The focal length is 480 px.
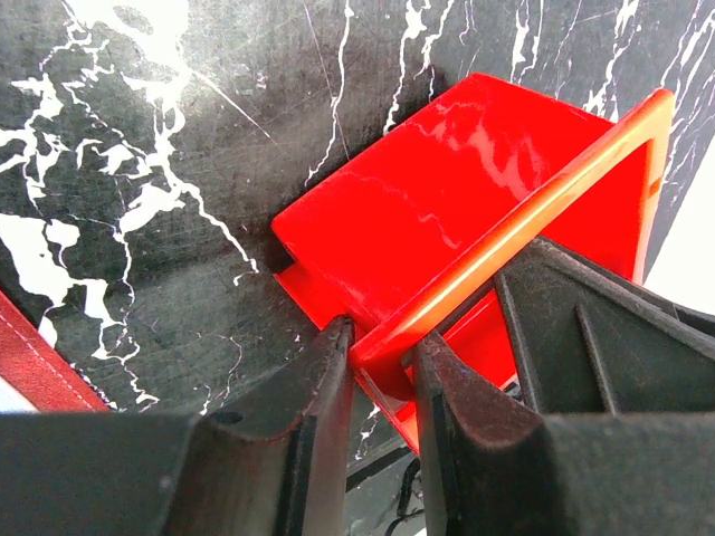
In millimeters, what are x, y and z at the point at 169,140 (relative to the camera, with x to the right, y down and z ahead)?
(-53, -36, 141)

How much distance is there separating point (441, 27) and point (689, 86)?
276 mm

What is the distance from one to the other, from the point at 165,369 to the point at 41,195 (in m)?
0.075

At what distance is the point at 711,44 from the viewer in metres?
0.332

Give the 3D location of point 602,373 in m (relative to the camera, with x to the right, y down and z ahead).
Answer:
(0.073, 0.031, 0.138)

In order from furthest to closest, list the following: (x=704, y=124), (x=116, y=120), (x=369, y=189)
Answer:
(x=704, y=124) → (x=369, y=189) → (x=116, y=120)

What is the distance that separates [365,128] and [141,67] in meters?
0.079

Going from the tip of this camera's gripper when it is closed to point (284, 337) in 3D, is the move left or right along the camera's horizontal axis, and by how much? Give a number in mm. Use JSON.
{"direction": "left", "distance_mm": 39}

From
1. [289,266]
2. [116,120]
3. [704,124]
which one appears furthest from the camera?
[704,124]

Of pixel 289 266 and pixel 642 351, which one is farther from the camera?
pixel 289 266

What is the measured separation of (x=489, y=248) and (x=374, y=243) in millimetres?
39

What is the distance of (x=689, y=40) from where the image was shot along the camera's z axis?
1.014ft

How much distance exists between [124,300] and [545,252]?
0.134 m

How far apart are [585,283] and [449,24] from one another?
110 mm

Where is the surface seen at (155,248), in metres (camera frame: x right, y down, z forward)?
(-0.062, -0.006, 0.154)

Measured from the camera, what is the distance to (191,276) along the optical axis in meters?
0.167

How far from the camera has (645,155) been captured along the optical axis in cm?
14.3

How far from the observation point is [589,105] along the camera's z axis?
27.0cm

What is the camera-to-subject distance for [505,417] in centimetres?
7.4

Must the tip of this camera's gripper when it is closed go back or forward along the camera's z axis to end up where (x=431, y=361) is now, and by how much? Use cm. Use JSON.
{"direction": "back", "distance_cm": 4.2}

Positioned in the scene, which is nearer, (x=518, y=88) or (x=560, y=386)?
(x=560, y=386)

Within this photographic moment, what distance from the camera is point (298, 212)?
16.9 cm

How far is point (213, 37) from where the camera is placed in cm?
13.5

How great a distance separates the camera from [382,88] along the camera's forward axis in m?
0.177

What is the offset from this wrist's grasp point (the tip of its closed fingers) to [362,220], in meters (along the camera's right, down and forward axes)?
(-0.006, -0.035, 0.009)

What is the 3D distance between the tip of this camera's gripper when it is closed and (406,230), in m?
0.032
